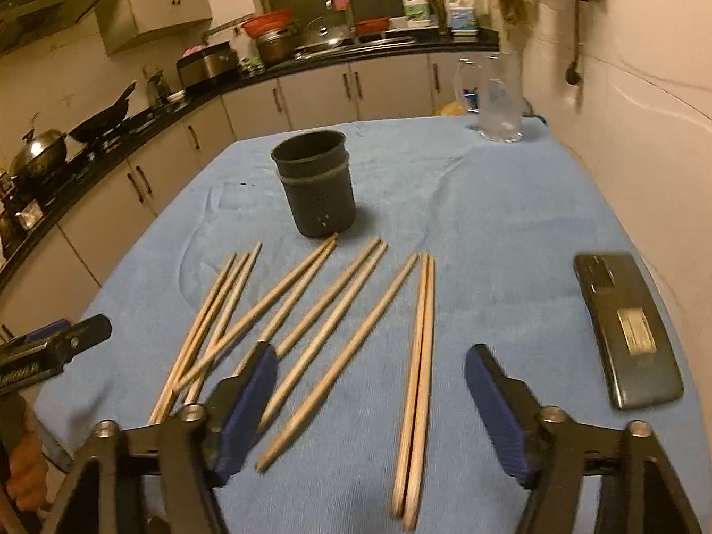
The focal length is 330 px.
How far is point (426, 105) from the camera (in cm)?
139.5
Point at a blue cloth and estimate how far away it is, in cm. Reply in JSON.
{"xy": [502, 216], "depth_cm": 34.5}
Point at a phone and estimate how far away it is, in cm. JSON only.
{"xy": [637, 358], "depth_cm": 18.2}
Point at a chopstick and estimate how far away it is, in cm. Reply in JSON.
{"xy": [312, 401], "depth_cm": 21.3}
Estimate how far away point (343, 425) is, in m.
0.204
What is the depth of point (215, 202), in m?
0.482
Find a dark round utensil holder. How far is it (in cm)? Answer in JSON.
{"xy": [312, 163], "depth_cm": 30.1}
